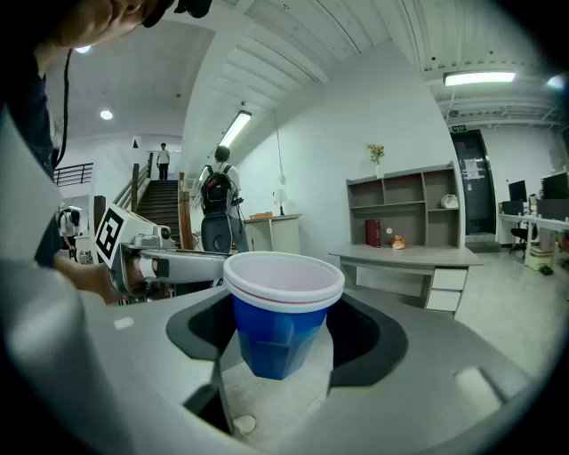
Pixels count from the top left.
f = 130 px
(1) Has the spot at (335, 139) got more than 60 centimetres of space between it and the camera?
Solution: yes
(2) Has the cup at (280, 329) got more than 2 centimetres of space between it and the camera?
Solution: yes
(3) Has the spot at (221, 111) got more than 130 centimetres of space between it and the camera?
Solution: yes
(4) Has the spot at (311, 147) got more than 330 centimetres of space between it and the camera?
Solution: no
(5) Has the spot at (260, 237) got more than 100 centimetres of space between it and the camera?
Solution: yes
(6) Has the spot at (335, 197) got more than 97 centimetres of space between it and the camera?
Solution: yes
